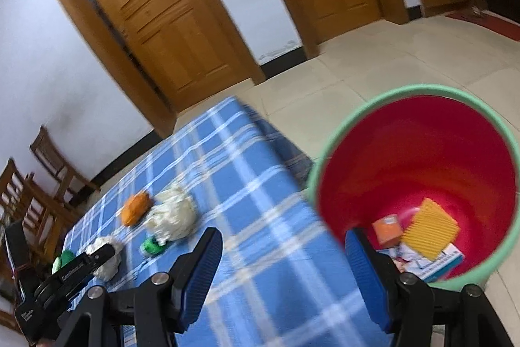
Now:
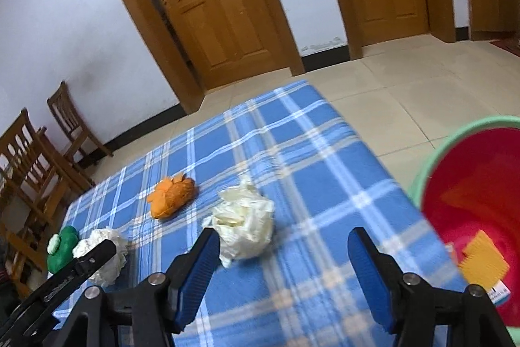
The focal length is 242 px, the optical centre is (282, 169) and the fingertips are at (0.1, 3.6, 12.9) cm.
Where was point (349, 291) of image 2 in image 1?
[239, 251]
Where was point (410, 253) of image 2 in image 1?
[283, 219]
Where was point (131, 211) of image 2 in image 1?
[111, 226]
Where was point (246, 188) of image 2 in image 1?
[174, 190]
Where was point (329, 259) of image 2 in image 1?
[229, 231]
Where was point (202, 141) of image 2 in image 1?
[157, 162]
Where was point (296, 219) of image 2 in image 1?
[211, 207]
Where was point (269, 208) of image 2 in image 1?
[180, 199]
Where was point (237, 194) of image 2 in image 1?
[168, 195]
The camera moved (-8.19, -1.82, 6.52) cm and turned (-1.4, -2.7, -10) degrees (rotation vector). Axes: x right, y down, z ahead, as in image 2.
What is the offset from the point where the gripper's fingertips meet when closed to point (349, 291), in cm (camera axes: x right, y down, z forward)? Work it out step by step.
Match in image 1: (239, 251)
Lens distortion: too large to triangulate
Depth: about 13.7 cm
Right of the camera: about 4.3 cm
Down from the camera: about 7.8 cm
From the fingertips = (right, down, depth) - fingertips = (4.3, 7.8, 13.7) - (0.1, 3.6, 12.9) = (4.2, 4.2, 0.8) cm
If I closed now, would that point be between the fingertips? no
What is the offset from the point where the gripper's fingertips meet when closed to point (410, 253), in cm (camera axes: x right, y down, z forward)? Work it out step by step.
Match in image 1: (283, 219)
Lens distortion: too large to triangulate
Depth: about 13.8 cm
Right of the camera: about 8.5 cm
Down from the camera: about 5.6 cm
From the fingertips = (right, down, depth) - fingertips = (8.5, 5.6, 13.8) - (0.1, 3.6, 12.9) = (8.4, 2.0, 0.9) cm
If I closed now, would that point be between the fingertips? no
